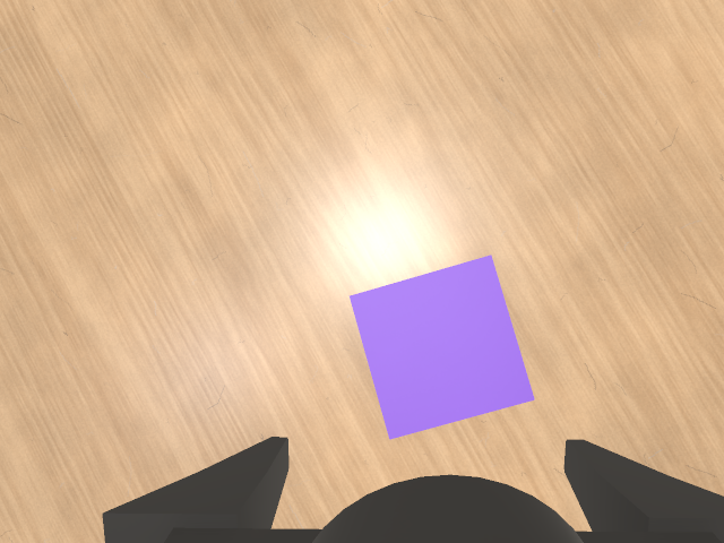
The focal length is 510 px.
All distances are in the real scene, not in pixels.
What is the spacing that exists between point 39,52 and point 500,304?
8.38 inches

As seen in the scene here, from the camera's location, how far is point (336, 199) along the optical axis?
0.659ft

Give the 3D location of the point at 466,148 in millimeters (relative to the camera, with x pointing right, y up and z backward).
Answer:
(40, 47, -195)

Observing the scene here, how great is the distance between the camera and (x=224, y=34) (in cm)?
21.0

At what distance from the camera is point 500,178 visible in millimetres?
193

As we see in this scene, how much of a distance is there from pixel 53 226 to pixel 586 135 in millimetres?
213

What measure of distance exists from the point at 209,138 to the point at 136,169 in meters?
0.032

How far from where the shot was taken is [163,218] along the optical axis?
0.687ft

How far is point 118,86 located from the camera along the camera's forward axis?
214 millimetres

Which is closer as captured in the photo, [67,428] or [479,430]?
[479,430]

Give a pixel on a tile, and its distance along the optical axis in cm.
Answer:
(441, 347), 19.1 cm

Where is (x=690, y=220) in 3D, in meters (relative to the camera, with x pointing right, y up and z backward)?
(0.122, 0.019, -0.183)

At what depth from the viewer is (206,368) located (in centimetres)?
20.5

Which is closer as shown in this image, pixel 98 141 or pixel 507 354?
pixel 507 354

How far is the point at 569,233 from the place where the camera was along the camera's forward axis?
189 millimetres

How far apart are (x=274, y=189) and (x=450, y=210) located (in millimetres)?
70

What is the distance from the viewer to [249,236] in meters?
0.205
